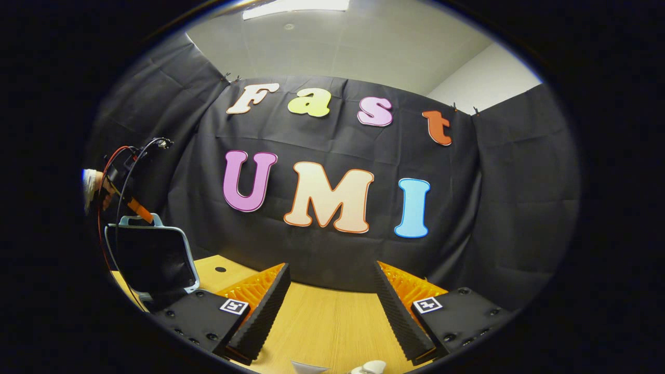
Question: Measured from the camera, is pixel column 328, row 92 farther than pixel column 335, row 288?
Answer: Yes

Question: Please tell me the depth of pixel column 247, row 231 as seen from the camera.
Answer: 70.4cm

Question: Where along the depth axis is pixel column 353, row 129, counting from the camera?
Answer: 84.6cm

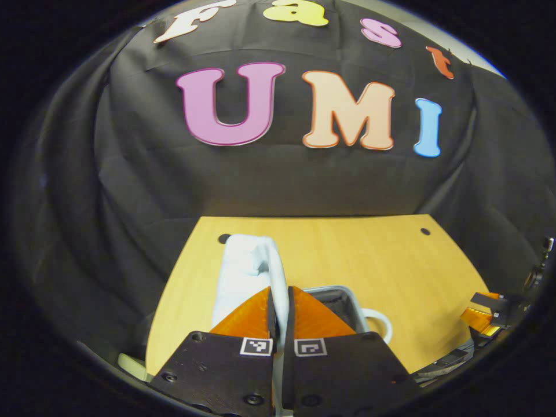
Question: Measured from the camera, is the lid handle near column 278, row 278 farther than pixel column 306, row 98?
Answer: No

Question: Please tell me the depth of pixel column 190, row 281 as seen from the camera.
Answer: 47.0cm

Question: Where along the depth axis is pixel column 318, row 255, counting from the camera?
Answer: 56.7cm

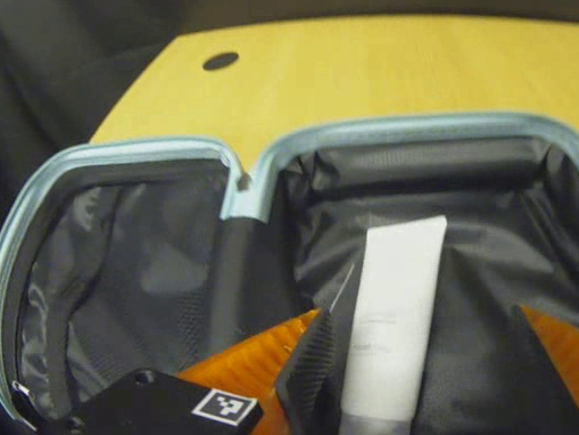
Question: Measured from the camera, is pixel column 549, row 195 farther than pixel column 124, row 213?
Answer: No

Question: Please tell me the depth of pixel column 335, row 275 as seen from the camera.
Answer: 23.7cm

Question: Where along the depth axis is pixel column 568, row 371, counting from the camera?
Answer: 7.3cm

